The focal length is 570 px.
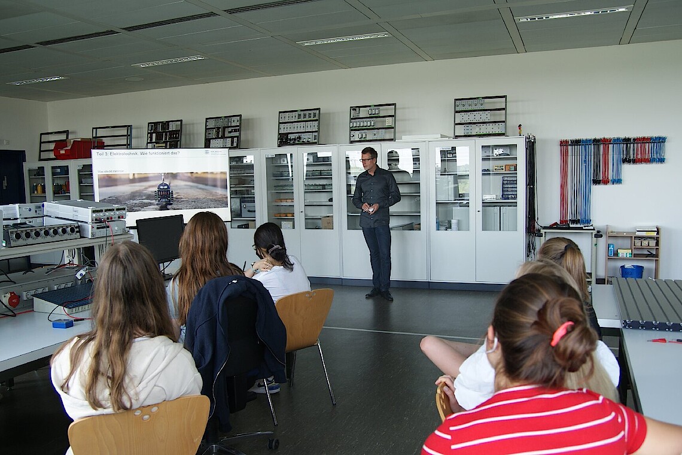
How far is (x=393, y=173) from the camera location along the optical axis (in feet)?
23.7

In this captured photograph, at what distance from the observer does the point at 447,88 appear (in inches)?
285

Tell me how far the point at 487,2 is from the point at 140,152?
3928mm

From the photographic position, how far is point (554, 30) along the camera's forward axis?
229 inches

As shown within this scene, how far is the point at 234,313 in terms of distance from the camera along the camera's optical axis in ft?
8.53

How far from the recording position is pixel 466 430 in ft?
3.73

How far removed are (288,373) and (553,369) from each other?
286 centimetres

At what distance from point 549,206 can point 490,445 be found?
6.27 metres

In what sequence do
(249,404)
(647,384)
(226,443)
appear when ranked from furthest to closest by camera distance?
(249,404), (226,443), (647,384)

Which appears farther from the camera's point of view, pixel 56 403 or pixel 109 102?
pixel 109 102

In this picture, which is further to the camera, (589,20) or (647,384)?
(589,20)

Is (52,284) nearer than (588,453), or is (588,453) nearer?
(588,453)

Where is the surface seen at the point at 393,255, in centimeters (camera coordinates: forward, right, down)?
(713, 66, 36)

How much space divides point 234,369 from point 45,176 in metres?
8.32

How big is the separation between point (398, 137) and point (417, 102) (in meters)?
0.52

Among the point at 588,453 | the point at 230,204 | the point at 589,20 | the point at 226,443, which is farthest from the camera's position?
the point at 230,204

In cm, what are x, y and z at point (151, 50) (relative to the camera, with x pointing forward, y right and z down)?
(643, -215, -200)

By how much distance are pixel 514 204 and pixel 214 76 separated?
4508 millimetres

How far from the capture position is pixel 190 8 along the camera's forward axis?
4.93 m

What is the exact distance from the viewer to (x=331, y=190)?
7.48 meters

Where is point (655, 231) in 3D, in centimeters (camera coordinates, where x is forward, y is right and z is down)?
(632, 349, 4)

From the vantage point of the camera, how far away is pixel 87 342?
178cm

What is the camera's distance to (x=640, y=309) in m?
2.38
